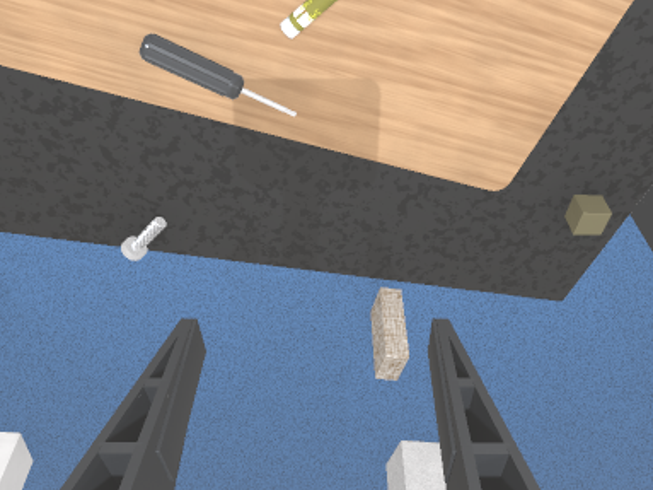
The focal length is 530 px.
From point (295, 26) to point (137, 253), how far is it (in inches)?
10.80

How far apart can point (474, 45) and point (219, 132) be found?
21.5 cm

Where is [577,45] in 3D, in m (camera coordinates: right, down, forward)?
(0.188, -0.149, 0.390)

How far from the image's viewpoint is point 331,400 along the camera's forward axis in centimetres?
232.9

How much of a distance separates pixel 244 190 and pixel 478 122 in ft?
0.704

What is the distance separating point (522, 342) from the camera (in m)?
2.022

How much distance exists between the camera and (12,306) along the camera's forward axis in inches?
73.71

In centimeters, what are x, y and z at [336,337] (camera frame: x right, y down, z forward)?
(4.1, 34.4, 199.9)

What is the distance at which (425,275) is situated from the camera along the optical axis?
1.883ft

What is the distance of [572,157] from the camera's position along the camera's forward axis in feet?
1.519

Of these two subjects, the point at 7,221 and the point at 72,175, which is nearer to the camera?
the point at 72,175

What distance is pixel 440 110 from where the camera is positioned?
1.412ft

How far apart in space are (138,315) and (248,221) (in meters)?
1.526

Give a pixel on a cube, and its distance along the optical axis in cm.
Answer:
(587, 214), 47.4 cm

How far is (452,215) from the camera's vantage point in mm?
513

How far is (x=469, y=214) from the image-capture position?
1.676ft

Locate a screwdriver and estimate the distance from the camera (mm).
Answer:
(198,69), 387 mm
